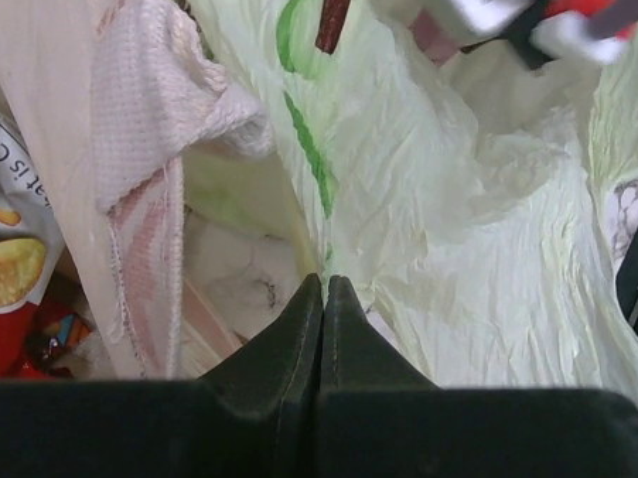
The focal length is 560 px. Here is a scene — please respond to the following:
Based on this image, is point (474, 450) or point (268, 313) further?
point (268, 313)

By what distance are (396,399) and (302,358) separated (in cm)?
5.9

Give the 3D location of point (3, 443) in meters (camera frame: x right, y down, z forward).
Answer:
(-0.018, 0.012, 0.033)

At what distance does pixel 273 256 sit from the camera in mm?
330

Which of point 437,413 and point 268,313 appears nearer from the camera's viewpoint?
point 437,413

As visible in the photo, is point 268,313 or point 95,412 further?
point 268,313

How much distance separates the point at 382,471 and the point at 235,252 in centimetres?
30.0

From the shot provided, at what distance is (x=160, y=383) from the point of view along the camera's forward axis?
3.5 cm

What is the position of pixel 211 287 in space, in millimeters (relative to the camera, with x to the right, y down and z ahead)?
(-61, 28, 323)

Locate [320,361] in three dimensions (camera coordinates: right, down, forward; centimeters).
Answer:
(0.0, 2.0, 9.1)

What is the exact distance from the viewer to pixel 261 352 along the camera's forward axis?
9.3 cm

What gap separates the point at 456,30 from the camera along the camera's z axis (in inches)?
6.23

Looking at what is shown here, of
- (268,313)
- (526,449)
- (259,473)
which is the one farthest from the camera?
(268,313)

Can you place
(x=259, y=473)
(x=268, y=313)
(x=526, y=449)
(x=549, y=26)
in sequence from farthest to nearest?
(x=268, y=313) → (x=549, y=26) → (x=259, y=473) → (x=526, y=449)

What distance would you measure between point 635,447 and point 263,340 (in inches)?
2.92

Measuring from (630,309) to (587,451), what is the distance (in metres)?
0.412

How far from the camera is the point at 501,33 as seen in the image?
15.1cm

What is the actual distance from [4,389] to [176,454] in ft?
0.037

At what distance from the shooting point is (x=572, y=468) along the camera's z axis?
0.030 meters

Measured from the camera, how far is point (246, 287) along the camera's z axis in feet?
1.070

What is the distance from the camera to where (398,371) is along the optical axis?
8.3cm

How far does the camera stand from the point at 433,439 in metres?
0.031
